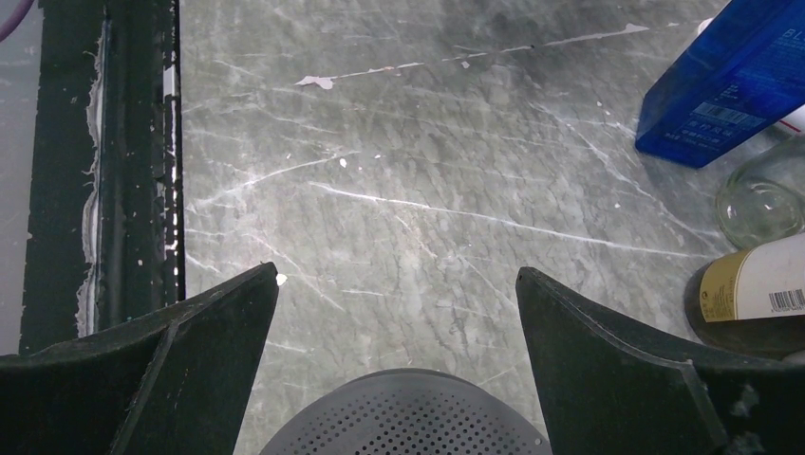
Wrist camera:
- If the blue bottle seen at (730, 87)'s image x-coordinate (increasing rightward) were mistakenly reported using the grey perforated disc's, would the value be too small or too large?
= too small
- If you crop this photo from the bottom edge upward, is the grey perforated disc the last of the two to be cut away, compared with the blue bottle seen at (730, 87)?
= no
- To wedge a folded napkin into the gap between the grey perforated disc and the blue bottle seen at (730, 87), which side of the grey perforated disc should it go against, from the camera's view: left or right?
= right
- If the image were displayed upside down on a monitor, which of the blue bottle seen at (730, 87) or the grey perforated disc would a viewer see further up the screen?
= the grey perforated disc
